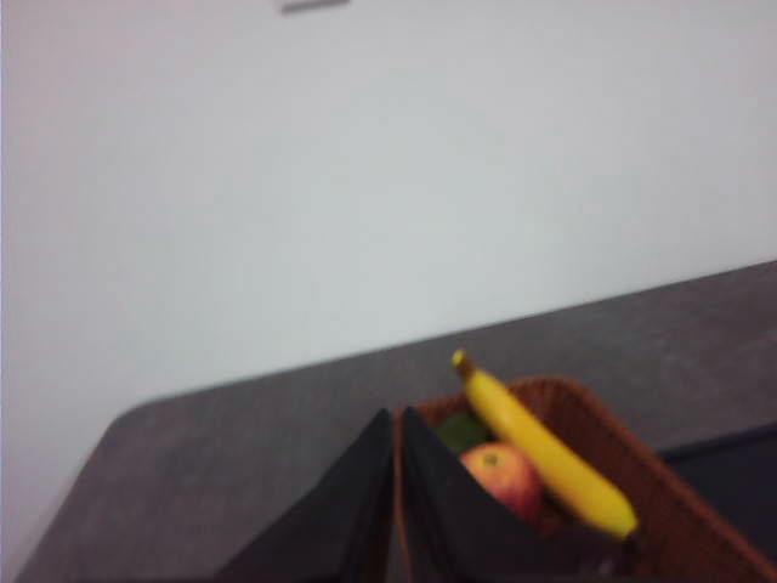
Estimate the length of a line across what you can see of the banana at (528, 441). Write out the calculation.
Real size ≈ 18.1 cm
Edge pixels: (460, 378), (631, 535)
Size in the image = √((631 - 460)² + (535 - 378)²) = 232 px
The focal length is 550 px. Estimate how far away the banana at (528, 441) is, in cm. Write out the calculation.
Depth = focal length · real size / size in the image = 550 · 18.1 / 232 = 42.9 cm
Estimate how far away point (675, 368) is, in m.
0.64
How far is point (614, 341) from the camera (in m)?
0.72
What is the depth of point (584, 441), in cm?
47.8
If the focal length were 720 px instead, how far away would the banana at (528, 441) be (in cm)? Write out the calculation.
Depth = focal length · real size / size in the image = 720 · 18.1 / 232 = 56.2 cm
